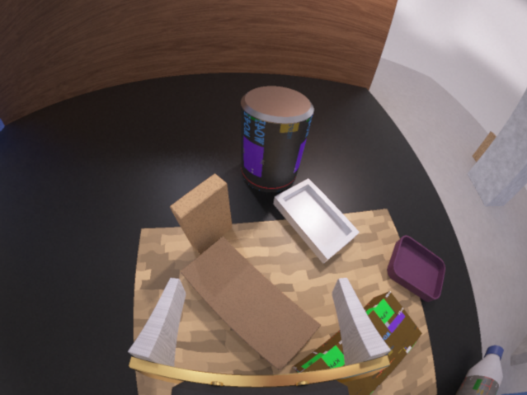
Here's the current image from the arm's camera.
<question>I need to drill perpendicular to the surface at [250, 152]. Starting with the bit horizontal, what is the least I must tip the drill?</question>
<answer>0°</answer>
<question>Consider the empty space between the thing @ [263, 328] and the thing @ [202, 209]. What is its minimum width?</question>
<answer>8 mm</answer>
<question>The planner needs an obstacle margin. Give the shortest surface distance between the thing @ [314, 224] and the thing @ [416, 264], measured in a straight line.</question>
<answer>55 mm</answer>
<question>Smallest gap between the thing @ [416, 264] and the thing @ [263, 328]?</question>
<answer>105 mm</answer>
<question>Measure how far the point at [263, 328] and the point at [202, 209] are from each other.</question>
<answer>112 mm</answer>
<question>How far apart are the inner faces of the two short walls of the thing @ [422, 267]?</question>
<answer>82 mm</answer>
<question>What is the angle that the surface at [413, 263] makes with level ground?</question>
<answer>0°</answer>
